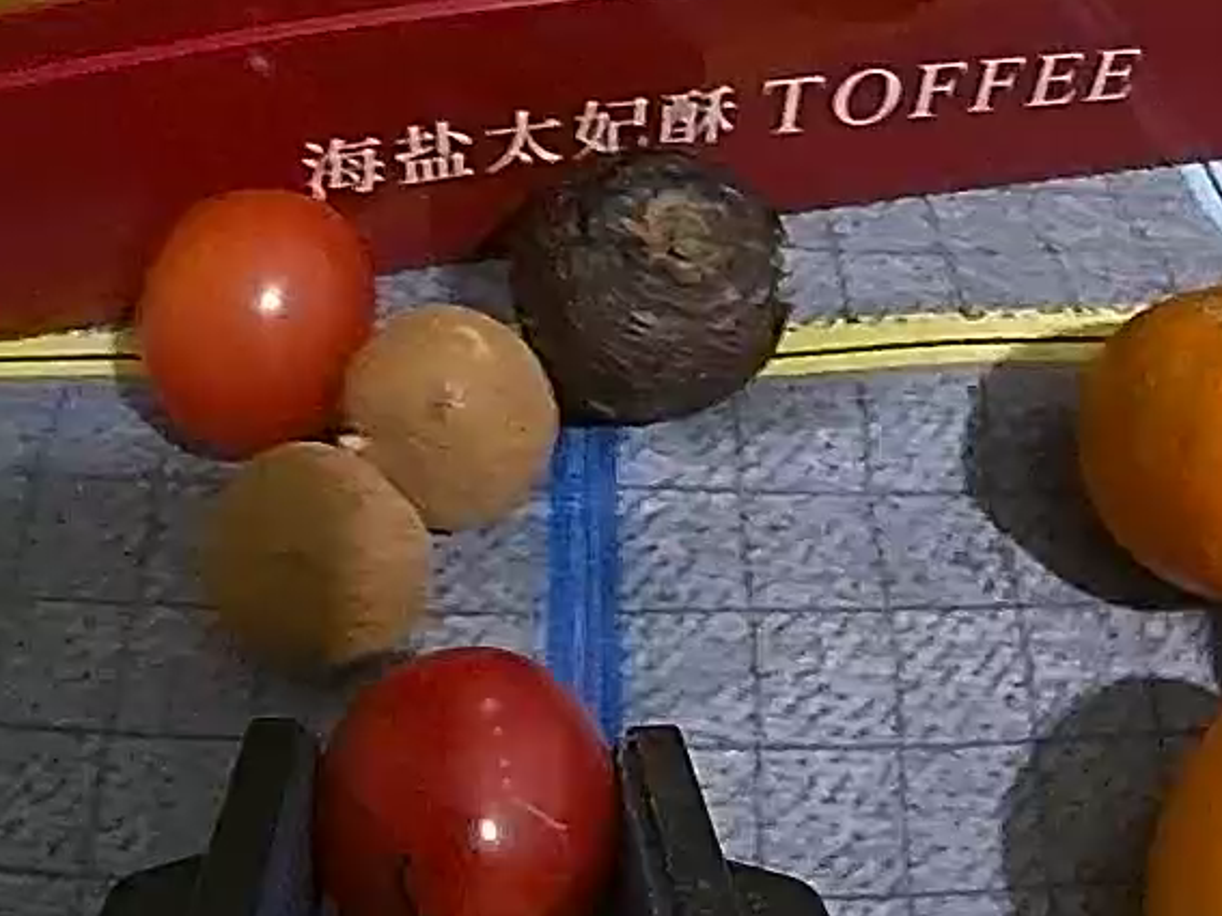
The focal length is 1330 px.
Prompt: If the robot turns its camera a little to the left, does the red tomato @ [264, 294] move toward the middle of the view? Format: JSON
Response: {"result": "yes"}

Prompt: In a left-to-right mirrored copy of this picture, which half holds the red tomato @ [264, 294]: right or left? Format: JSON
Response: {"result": "right"}

